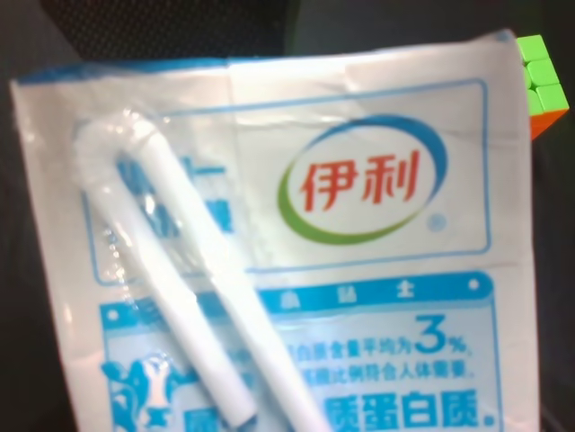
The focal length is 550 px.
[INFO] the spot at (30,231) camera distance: 370 millimetres
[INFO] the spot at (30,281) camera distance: 362 millimetres
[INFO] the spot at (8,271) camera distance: 361 millimetres
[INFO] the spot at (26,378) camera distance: 348 millimetres
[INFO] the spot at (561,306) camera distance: 409 millimetres
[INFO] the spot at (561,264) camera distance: 419 millimetres
